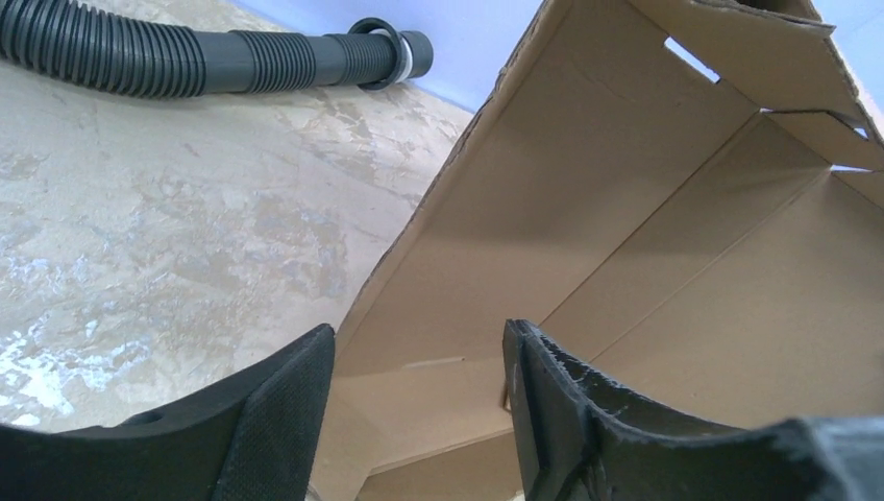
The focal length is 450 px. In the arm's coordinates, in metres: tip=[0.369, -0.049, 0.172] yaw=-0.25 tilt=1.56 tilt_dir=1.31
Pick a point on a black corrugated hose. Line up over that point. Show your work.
Black corrugated hose: at (118, 54)
Where the gripper would land: (258, 450)
Offset right in the image ~ -0.156 m
Offset up in the image ~ 0.190 m
Image right, in the arm's axes = (cos(yaw), sin(yaw)) = (cos(-0.25), sin(-0.25)) = (0.969, -0.247)
Image up, in the arm's axes = (-sin(yaw), cos(yaw)) = (0.247, 0.969)
Move = offset right * image right + offset up * image up = -0.156 * (0.969, -0.247) + 0.190 * (0.247, 0.969) = (-0.104, 0.223) m
Goal = tip + move = (0.369, -0.049) + (-0.104, 0.223) = (0.265, 0.174) m
Distance to move = sqrt((-0.104)**2 + 0.223**2) = 0.246 m
Lined up to begin with (within 0.02 m)? 0.246 >= 0.02, so no
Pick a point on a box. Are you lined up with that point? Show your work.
Box: at (639, 216)
Where the gripper would land: (258, 450)
Offset right in the image ~ 0.160 m
Offset up in the image ~ 0.138 m
Image right, in the arm's axes = (cos(yaw), sin(yaw)) = (cos(-0.25), sin(-0.25)) = (0.969, -0.247)
Image up, in the arm's axes = (-sin(yaw), cos(yaw)) = (0.247, 0.969)
Move = offset right * image right + offset up * image up = 0.160 * (0.969, -0.247) + 0.138 * (0.247, 0.969) = (0.189, 0.094) m
Goal = tip + move = (0.369, -0.049) + (0.189, 0.094) = (0.558, 0.045) m
Distance to move = sqrt(0.189**2 + 0.094**2) = 0.211 m
Lined up (within 0.02 m)? 0.211 >= 0.02, so no
